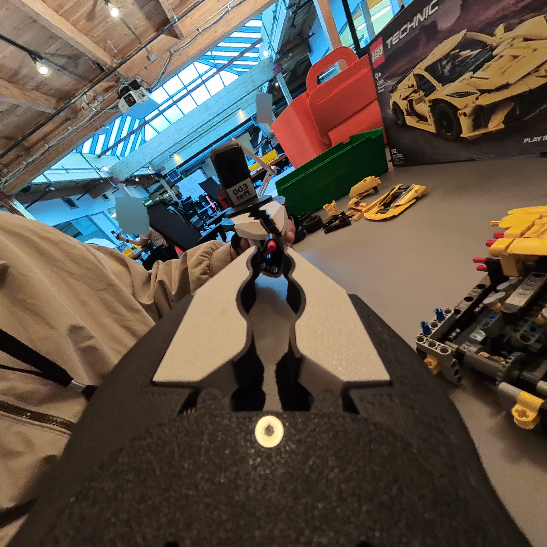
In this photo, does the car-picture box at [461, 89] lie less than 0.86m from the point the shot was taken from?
yes

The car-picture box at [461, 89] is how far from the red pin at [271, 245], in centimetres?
That's roughly 46.5cm.

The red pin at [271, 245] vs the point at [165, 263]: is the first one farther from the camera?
no

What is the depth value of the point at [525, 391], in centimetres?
The depth is 13.1cm.

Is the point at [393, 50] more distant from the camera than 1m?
no

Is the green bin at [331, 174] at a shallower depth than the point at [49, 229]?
no

